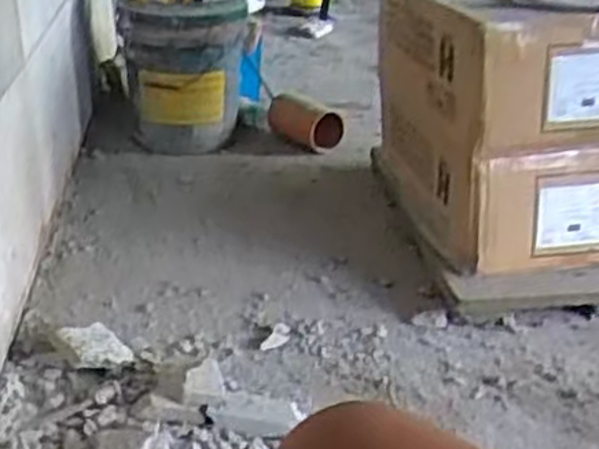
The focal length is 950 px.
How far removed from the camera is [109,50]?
2.753 m

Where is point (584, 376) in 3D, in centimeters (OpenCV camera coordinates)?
(42.4, 22.7, 141.5)

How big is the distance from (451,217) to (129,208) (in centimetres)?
76.5

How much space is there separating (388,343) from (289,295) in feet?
0.773

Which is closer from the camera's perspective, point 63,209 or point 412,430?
point 412,430

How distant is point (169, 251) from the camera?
6.090ft

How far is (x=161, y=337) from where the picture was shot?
1.555 meters

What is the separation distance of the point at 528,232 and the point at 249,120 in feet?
3.542

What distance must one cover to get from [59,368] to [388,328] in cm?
52.2

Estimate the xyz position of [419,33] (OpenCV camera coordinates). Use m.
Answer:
(0.211, -0.335, 1.674)

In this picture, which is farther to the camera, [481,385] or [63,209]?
[63,209]

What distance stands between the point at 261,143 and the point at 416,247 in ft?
2.211

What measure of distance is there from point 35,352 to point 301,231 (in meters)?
0.636

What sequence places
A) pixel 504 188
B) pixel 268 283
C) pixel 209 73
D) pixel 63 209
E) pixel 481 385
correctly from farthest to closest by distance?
pixel 209 73 > pixel 63 209 > pixel 268 283 > pixel 504 188 > pixel 481 385

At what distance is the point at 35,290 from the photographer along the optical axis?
169.8cm

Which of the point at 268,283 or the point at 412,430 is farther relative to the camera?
the point at 268,283

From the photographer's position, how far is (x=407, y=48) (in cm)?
167.3

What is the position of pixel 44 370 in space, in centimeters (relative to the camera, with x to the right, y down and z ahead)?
(-39.0, 22.3, 145.0)

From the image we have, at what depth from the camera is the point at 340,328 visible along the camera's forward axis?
1.572 m

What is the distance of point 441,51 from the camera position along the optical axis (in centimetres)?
162.1

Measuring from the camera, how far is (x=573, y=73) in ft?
4.848

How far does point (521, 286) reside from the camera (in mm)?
1566

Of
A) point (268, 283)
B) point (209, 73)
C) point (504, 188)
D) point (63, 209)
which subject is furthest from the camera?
point (209, 73)
